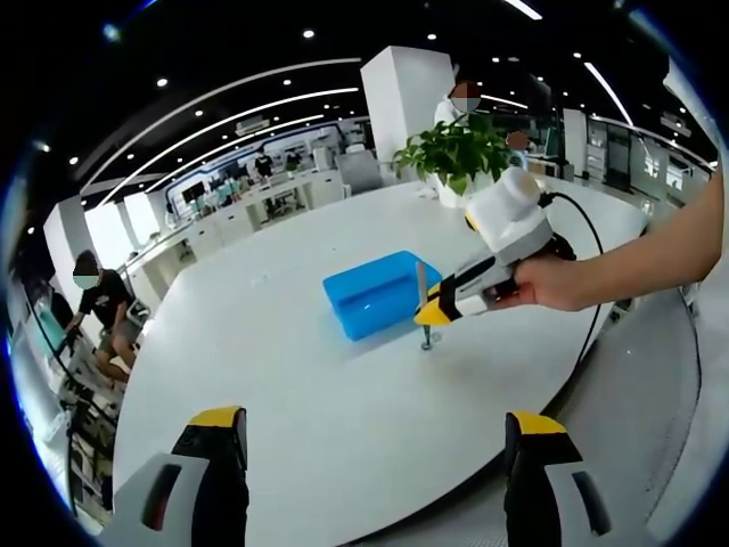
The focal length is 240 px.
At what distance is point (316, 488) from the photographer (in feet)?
0.62

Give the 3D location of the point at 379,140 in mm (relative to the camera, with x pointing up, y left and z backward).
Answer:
(2104, -16, -2792)

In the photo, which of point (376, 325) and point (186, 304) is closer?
point (376, 325)

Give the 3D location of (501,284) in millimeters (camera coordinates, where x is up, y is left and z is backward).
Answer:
(11, -123, -219)

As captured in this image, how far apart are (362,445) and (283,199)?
4420 mm

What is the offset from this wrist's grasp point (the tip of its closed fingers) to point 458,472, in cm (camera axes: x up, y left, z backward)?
(-11.8, -7.6, -6.8)

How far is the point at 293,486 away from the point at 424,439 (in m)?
0.16

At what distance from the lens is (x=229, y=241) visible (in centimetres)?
217.3

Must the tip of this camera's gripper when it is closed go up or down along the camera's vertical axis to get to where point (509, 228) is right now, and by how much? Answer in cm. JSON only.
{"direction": "up", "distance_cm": 11.8}

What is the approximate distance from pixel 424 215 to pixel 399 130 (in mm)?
2363

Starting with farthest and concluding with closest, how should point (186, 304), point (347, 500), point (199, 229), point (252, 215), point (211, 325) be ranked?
point (252, 215) > point (199, 229) > point (186, 304) > point (211, 325) > point (347, 500)

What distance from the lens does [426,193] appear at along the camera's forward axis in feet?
3.00

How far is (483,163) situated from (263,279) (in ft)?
2.35

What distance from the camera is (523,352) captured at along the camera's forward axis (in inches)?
11.08

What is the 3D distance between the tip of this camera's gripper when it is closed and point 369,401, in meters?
0.17

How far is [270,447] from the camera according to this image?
23.2 cm

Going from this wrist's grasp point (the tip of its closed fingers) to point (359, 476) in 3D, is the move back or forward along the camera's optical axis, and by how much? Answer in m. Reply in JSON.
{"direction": "forward", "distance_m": 0.082}

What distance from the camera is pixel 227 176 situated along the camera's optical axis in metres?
3.85

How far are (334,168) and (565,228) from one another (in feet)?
9.18

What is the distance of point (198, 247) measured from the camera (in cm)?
203.5

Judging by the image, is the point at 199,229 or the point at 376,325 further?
the point at 199,229

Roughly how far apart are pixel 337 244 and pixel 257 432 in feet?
1.73

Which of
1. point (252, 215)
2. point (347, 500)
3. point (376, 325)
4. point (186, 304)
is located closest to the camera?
point (347, 500)

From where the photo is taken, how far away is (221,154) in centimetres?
362.3

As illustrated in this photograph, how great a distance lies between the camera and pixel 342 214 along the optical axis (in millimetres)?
905

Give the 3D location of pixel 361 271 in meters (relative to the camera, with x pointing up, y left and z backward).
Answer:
(0.042, 0.030, -0.428)

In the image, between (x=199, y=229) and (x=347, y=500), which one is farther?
(x=199, y=229)
